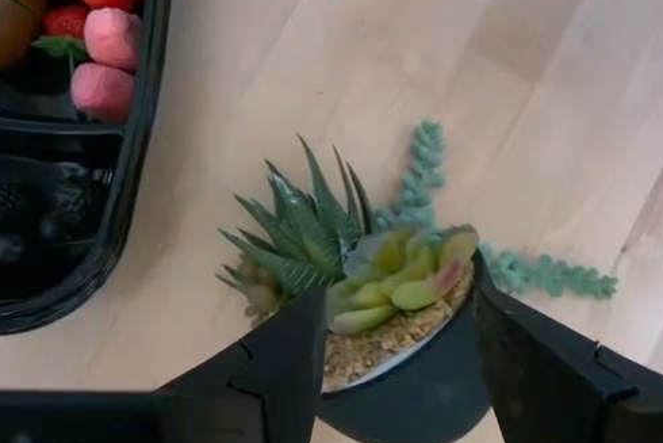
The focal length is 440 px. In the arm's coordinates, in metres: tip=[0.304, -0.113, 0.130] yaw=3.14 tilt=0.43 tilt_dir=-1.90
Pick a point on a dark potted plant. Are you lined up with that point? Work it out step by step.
Dark potted plant: at (384, 302)
Where the gripper would land: (357, 293)
Error right in the image ~ 0.010 m
Error up in the image ~ -0.003 m
Image right, in the arm's axes = (cos(yaw), sin(yaw)) = (cos(3.14), sin(3.14)) = (-1.000, 0.002)
Image up, in the arm's axes = (-sin(yaw), cos(yaw)) = (-0.002, -1.000)
Move = error right * image right + error up * image up = 0.010 * (-1.000, 0.002) + (-0.003) * (-0.002, -1.000) = (-0.010, 0.003) m
Target = tip + move = (0.304, -0.113) + (-0.010, 0.003) = (0.294, -0.110) m
Distance to move = sqrt((-0.010)**2 + 0.003**2) = 0.010 m
Lined up (within 0.02 m)? 0.010 < 0.02, so yes
